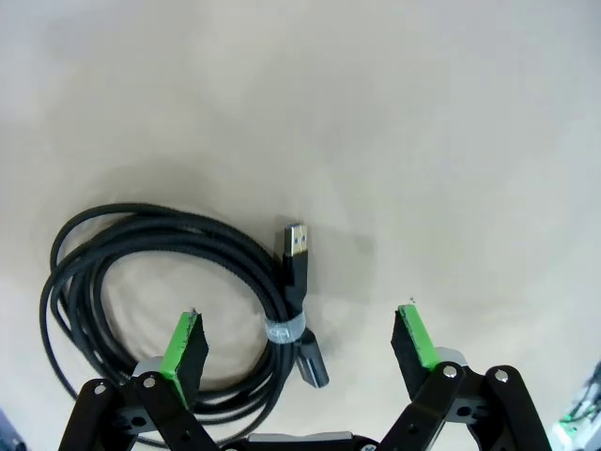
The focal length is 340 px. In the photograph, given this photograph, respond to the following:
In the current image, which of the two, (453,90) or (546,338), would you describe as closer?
(453,90)

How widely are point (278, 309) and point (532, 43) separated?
0.597ft

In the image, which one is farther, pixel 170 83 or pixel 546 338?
pixel 546 338

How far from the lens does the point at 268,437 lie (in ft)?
0.25

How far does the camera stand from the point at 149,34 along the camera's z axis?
117 mm

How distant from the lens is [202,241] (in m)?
0.14

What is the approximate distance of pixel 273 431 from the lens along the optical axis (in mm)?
208

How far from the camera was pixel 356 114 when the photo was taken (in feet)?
0.44

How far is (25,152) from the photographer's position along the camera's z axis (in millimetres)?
129

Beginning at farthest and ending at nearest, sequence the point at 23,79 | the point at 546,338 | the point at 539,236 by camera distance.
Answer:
the point at 546,338
the point at 539,236
the point at 23,79

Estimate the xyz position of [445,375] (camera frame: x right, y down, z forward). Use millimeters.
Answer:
(45, 45, 92)

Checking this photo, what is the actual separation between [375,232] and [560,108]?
0.13 meters

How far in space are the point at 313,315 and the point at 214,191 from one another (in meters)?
0.08

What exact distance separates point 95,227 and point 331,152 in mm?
118

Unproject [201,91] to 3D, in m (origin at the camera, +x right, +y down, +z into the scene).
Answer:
(-0.040, -0.057, 0.128)

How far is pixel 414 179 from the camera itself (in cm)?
14.7

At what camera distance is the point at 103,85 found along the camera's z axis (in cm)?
12.3

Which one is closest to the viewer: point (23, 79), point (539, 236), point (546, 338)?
point (23, 79)

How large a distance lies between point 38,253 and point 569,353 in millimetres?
390

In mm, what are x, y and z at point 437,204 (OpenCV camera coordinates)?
(65, -13, 152)

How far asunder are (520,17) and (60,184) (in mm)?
242

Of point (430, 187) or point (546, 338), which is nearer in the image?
point (430, 187)

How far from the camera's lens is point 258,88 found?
130 millimetres
